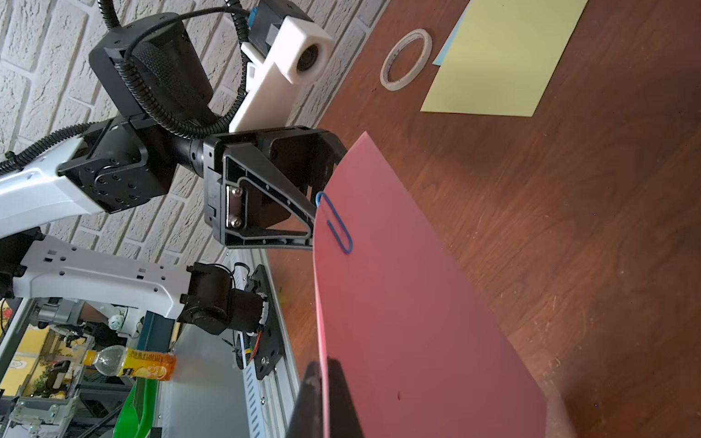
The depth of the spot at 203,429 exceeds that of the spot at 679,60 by 34.9 centimetres.
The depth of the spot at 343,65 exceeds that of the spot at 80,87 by 16.6 centimetres.
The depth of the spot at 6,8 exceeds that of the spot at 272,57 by 24.5 centimetres.
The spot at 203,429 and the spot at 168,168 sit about 53.3 centimetres from each other.
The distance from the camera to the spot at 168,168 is 26.1 centimetres.
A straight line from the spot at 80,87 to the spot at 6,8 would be 13.4 centimetres long.
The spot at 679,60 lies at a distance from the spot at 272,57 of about 28.1 centimetres.
